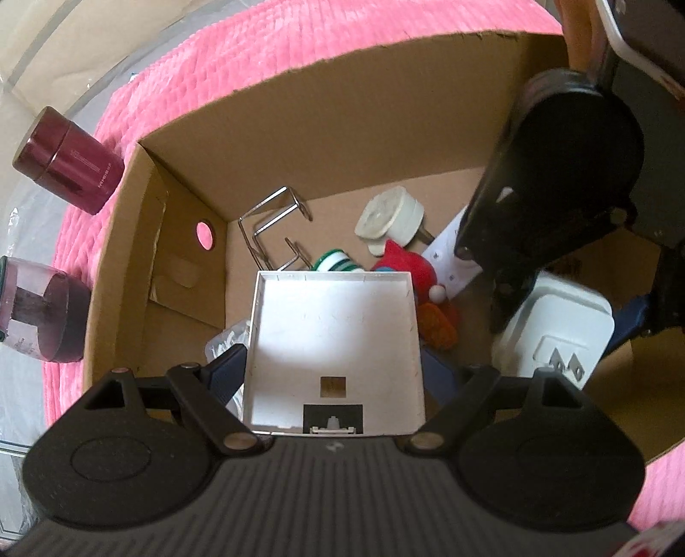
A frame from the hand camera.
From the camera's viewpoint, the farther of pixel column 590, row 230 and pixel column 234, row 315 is pixel column 234, row 315.
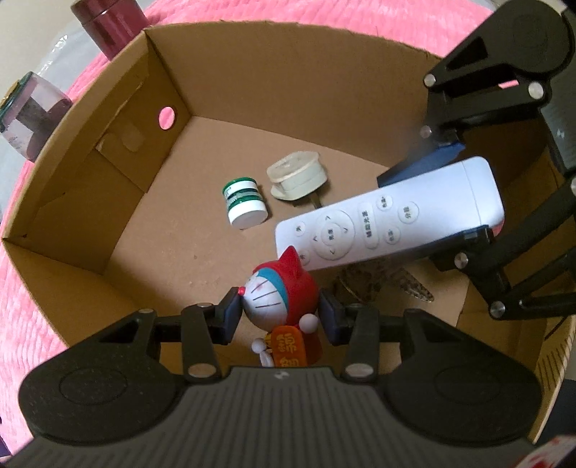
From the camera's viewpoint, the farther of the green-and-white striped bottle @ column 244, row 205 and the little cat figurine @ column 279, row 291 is the green-and-white striped bottle.
